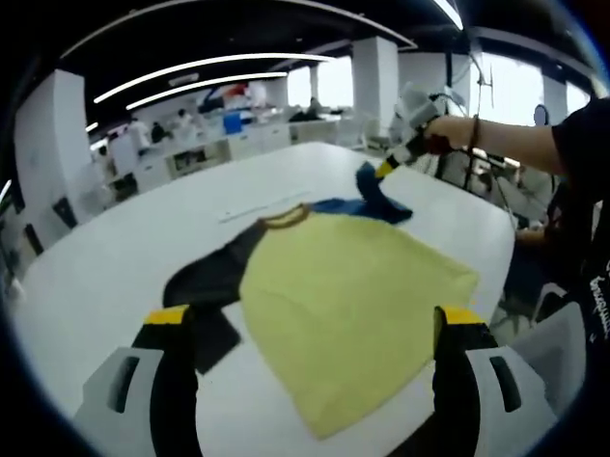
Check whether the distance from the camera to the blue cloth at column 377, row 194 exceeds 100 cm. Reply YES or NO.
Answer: NO
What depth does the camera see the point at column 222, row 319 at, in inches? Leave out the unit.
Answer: 10.7
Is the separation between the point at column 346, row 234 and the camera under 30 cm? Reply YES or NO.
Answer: NO
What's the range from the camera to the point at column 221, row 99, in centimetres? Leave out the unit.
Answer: 514.4
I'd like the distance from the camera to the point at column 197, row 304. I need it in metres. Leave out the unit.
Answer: 0.276
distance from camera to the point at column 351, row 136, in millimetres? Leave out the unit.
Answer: 2520
